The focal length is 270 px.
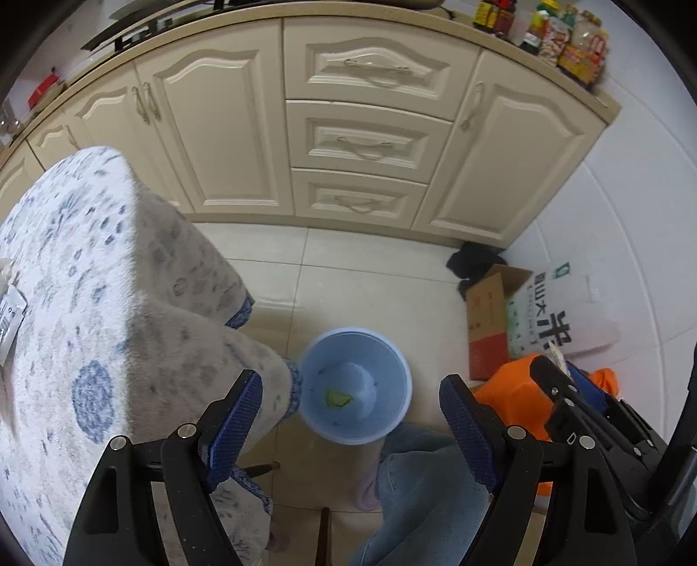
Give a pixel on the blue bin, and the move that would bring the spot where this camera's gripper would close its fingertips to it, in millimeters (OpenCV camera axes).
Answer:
(355, 385), offset (21, 201, 630)

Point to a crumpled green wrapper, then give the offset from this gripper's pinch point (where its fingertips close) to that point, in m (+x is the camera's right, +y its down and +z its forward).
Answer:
[338, 397], offset (-0.028, 0.227, 0.599)

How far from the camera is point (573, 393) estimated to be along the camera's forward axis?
0.107 metres

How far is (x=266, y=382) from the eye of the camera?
22.7 centimetres

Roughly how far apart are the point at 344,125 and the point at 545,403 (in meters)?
0.763

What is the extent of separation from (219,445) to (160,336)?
83 mm

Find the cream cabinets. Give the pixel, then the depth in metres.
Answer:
[357, 131], 0.567 metres

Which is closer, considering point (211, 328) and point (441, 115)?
point (211, 328)

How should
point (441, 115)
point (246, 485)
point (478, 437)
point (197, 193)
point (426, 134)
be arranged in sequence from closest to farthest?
point (478, 437), point (246, 485), point (441, 115), point (426, 134), point (197, 193)

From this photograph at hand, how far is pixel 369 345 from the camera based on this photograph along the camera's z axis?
618 mm

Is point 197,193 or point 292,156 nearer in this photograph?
point 292,156

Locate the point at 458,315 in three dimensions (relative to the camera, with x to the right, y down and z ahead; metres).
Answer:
(0.386, 0.038, 0.900)

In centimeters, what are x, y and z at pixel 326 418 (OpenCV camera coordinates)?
(-6.0, 31.4, 69.6)

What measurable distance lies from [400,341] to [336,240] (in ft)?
1.409

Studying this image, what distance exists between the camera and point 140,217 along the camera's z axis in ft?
0.425

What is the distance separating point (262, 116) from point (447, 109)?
442mm

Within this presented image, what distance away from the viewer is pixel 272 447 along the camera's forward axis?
0.688 metres

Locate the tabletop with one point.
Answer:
(65, 270)

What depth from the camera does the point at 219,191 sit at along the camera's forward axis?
2.563ft

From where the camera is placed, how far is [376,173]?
27.35 inches

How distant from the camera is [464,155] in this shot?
0.586 m
